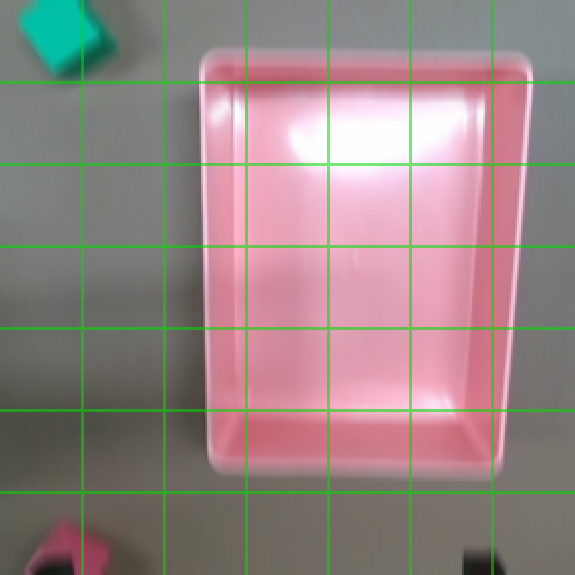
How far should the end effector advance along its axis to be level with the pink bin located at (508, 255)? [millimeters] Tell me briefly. 347 mm in the pointing direction.
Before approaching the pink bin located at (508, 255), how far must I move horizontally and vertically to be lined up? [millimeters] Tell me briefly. 164 mm right and 73 mm up to line up with the pink bin located at (508, 255).
